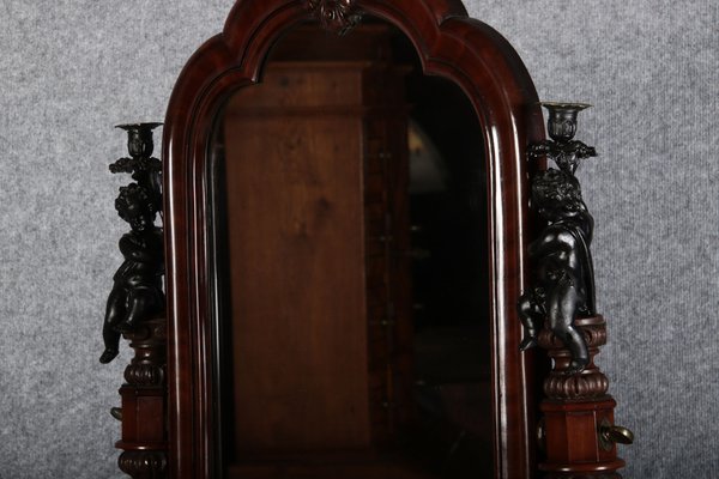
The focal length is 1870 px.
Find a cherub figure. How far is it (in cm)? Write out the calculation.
Location: (560, 267)
Opposite edges: (560, 171), (567, 373)
Span in pixels = √((567 - 560)² + (373 - 171)²) = 202 px
Real span ≈ 22.5 cm
Depth = focal length · real span / span in pixels = 1870 · 22.5 / 202 = 208.3 cm
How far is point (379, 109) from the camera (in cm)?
222.4
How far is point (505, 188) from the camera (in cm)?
211.6
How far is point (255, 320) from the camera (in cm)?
230.9
